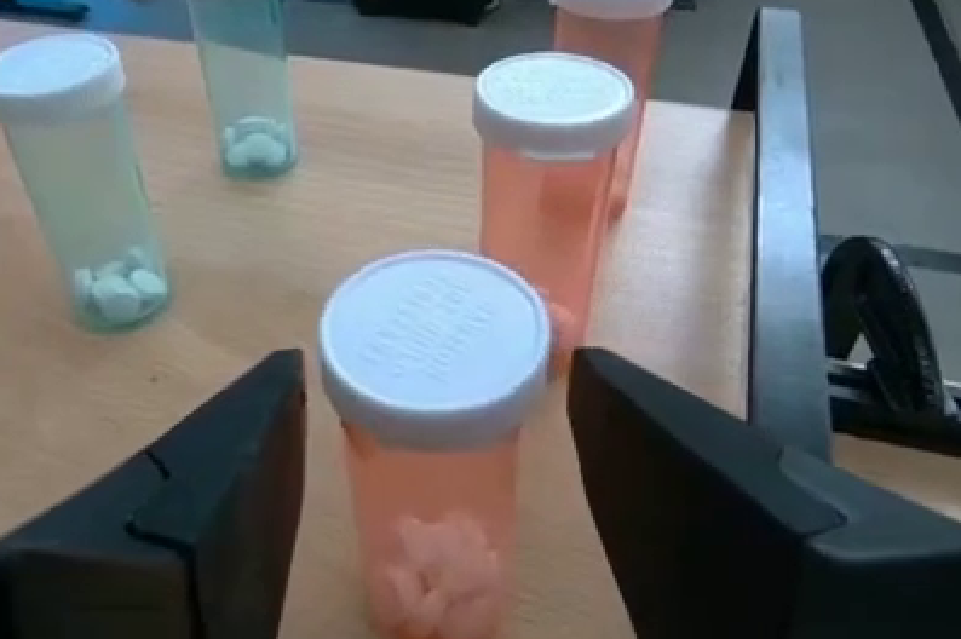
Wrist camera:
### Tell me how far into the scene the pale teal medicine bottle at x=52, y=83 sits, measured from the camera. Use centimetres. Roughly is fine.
~14 cm

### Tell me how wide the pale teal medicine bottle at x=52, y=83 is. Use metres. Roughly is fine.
~0.02 m

